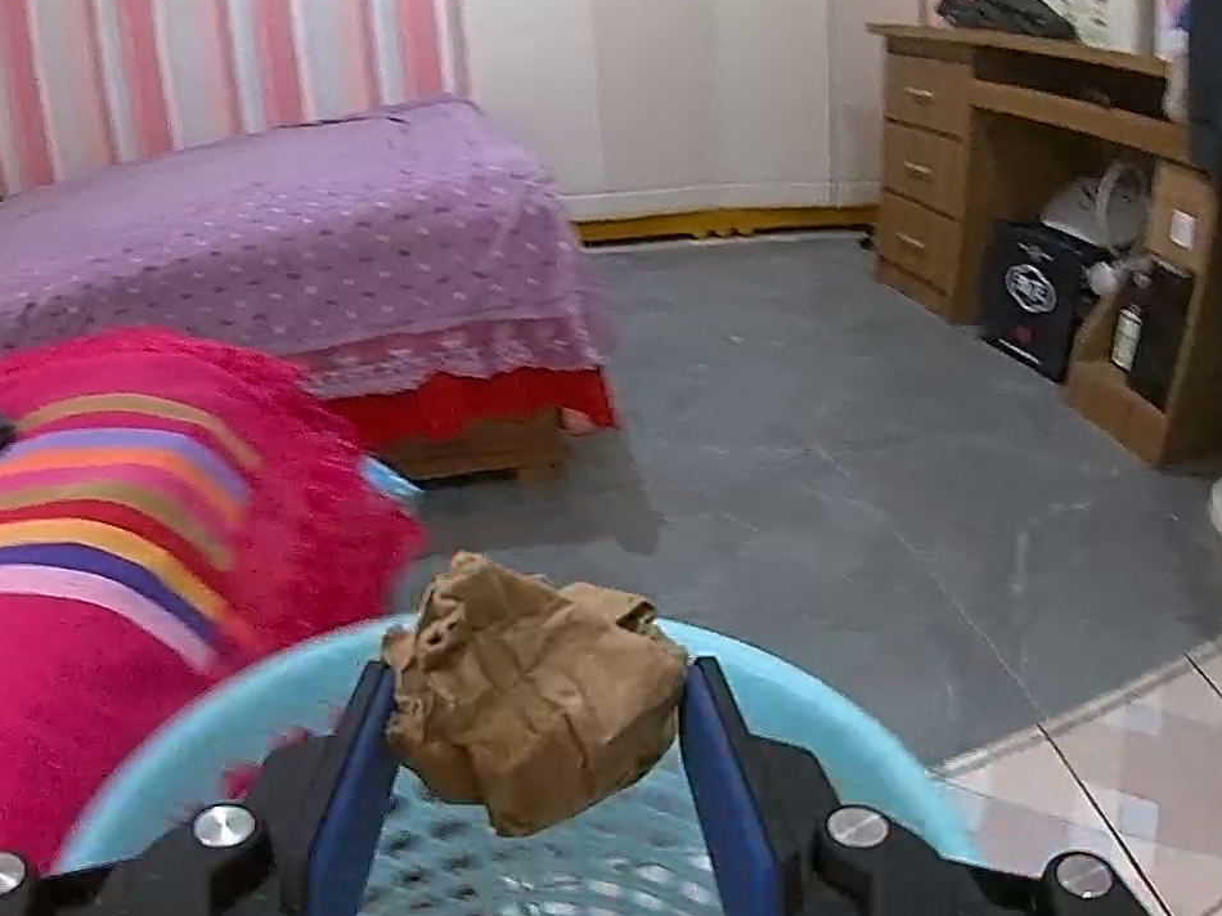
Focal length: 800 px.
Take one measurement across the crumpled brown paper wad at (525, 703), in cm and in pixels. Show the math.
Real span ≈ 3.8 cm
Edge pixels: (494, 827), (557, 584)
Apparent span = sqrt((557 - 494)^2 + (827 - 584)^2) = 251 px
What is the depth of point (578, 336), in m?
1.063
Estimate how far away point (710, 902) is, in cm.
28.6
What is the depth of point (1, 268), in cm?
108.1
